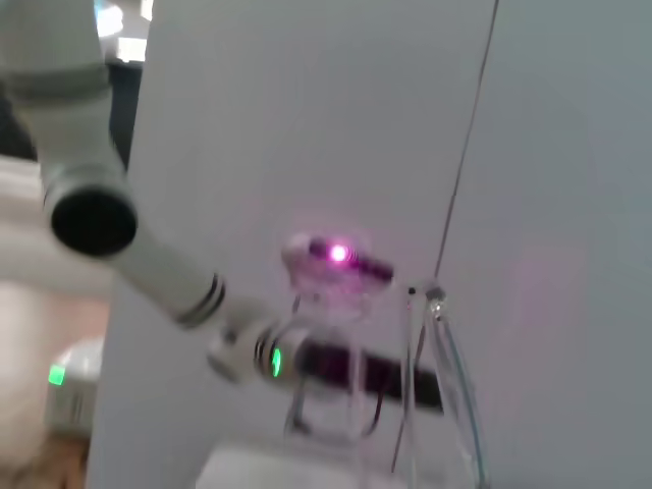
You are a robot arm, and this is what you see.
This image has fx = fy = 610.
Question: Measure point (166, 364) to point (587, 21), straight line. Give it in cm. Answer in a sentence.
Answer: The estimated distance from point (587, 21) to point (166, 364) is 67.8 cm.

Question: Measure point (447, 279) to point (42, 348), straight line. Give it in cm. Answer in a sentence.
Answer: The estimated distance from point (42, 348) to point (447, 279) is 214.5 cm.

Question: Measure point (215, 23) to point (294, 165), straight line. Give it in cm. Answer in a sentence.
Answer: The estimated distance from point (294, 165) to point (215, 23) is 19.2 cm.

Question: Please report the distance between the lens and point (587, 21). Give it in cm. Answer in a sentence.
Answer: Point (587, 21) sits 74.3 cm from the camera.

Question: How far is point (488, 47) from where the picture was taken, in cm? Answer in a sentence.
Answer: Point (488, 47) has a depth from the camera of 75.2 cm.

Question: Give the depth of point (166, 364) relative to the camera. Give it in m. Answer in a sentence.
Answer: Looking through the camera, point (166, 364) is about 0.820 m away.

